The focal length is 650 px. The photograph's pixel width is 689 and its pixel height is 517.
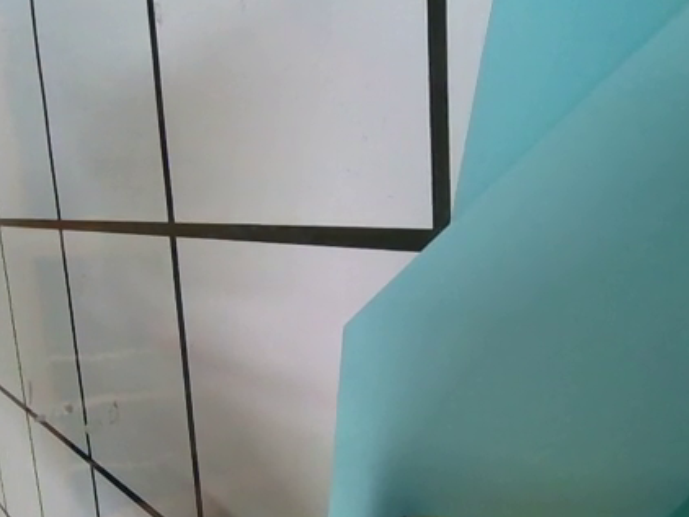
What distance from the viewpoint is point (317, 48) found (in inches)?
4.98

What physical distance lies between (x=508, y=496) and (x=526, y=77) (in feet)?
0.20

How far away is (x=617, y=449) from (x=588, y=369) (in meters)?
0.01

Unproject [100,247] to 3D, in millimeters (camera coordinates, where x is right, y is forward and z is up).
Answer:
(-85, 229, 4)

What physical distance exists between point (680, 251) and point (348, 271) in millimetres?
66

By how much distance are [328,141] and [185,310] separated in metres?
0.08

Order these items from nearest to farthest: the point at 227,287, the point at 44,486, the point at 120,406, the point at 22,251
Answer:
the point at 227,287 < the point at 120,406 < the point at 22,251 < the point at 44,486

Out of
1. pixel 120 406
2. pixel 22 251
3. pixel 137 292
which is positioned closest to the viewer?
pixel 137 292

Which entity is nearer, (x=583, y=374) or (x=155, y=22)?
(x=583, y=374)

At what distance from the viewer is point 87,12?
0.21m

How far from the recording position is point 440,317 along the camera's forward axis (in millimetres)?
100

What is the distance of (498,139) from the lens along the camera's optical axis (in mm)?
97

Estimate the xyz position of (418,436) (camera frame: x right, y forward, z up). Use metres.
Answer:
(0.012, 0.105, -0.030)

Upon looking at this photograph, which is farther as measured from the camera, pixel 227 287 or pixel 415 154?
pixel 227 287

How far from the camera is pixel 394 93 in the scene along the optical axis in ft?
0.37

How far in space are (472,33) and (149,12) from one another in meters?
0.11

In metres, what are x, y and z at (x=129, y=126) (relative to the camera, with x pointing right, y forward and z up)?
(-0.064, 0.197, 0.039)

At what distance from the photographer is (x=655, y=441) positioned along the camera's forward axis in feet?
0.25

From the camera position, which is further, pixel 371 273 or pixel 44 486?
pixel 44 486

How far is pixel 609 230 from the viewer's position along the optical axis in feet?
0.26

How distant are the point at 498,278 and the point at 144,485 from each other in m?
0.18

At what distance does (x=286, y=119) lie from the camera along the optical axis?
13.7cm

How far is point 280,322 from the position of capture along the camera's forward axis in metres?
0.15
